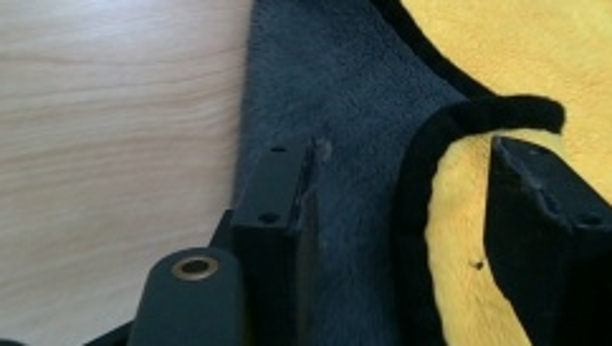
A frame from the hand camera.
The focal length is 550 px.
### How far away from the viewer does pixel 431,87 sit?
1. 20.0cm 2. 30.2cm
1.

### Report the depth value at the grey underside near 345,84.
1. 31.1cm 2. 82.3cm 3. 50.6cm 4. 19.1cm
4.

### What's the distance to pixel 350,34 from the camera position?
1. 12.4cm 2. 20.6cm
2.

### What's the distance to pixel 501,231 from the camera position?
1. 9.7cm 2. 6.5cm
1.

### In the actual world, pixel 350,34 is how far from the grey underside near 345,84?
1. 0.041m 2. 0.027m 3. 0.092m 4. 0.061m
2.

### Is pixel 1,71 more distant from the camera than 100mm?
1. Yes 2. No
1.

